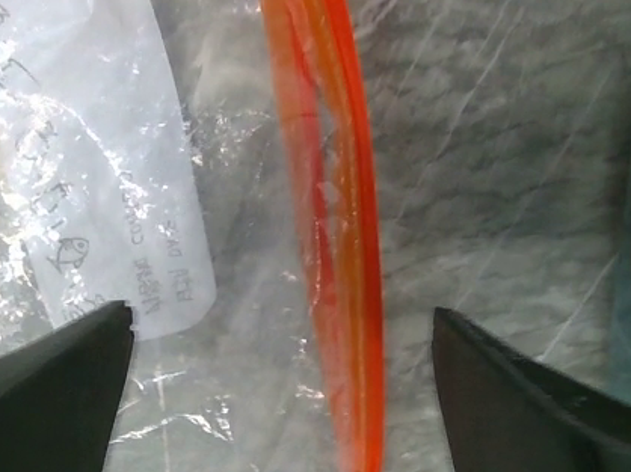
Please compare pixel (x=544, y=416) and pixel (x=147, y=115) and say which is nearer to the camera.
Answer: Pixel (x=544, y=416)
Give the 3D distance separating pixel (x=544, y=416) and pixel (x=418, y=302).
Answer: 11.6 cm
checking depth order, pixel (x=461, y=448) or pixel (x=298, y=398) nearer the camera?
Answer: Pixel (x=461, y=448)
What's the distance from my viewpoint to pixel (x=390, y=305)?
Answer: 19.7 cm
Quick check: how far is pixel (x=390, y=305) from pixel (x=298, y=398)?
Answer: 5.0 cm
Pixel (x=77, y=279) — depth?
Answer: 18.5 cm
